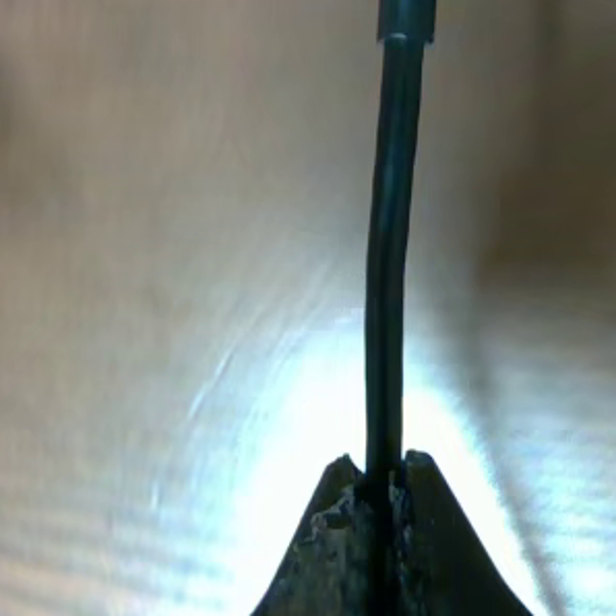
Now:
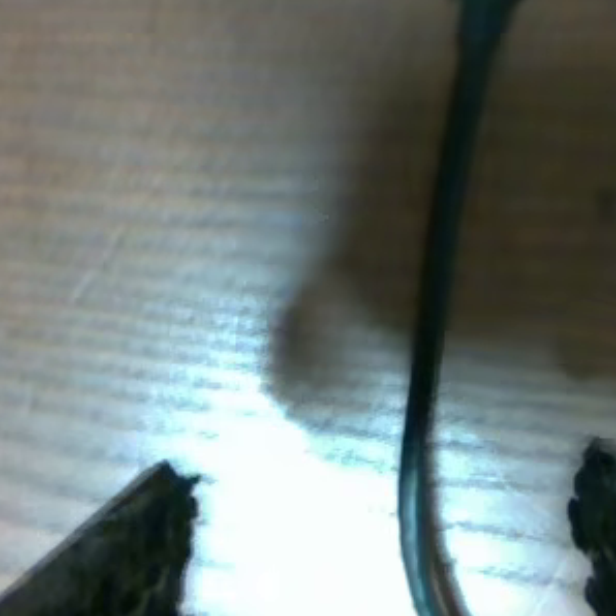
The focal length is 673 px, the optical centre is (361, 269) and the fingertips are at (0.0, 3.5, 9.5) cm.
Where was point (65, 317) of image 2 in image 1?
[185, 426]
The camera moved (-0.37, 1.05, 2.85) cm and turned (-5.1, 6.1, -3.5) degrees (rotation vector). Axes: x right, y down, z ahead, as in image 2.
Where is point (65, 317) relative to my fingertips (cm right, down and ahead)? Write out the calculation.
Same point in image 1: (185, 426)
Lens distortion: small
Without the rotation = (185, 426) rotated by (5.1, -6.1, 3.5) degrees = (102, 355)
Shift in y = 355 − 317 = 38 px
Pixels from centre = 355 − 269 = 86 px
Depth = (focal length × move down − pixels from centre × move ahead) ÷ shift = (673 × 1.05 − 86 × 2.85) ÷ 38 = (706.65 − 245.1) ÷ 38 = 461.55 ÷ 38 = 12.1 cm
Right of the camera = (x − centre x) × depth ÷ focal length = (65 − 361) × 12.1 ÷ 673 = -5.3 cm
Down from the camera = (y − centre y) × depth ÷ focal length = (317 − 269) × 12.1 ÷ 673 = 0.9 cm
Offset = (right, down, depth) − fingertips = (-5.3, 0.9, 12.1) − (0.0, 3.5, 9.5) = (-5.3, -2.6, 2.6) cm
Would the fingertips close on that exact spot? no
